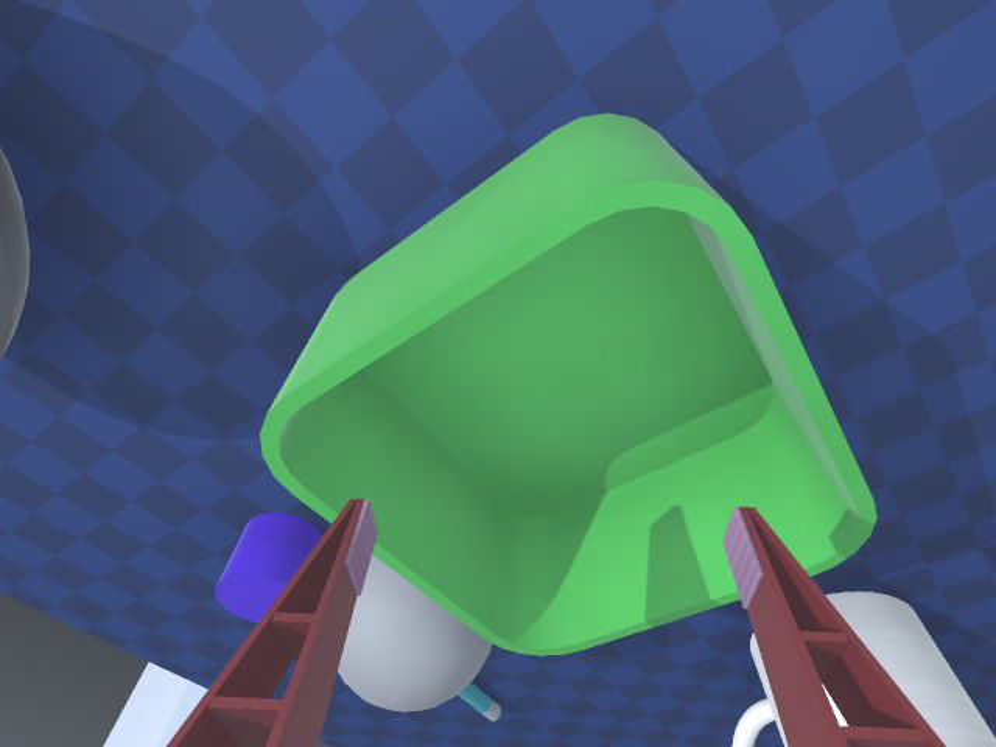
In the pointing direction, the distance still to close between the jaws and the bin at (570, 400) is 7.3 cm.
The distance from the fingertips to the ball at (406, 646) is 10.0 cm.
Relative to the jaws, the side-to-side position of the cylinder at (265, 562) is 10.5 cm to the left.
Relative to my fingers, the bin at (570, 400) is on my right.
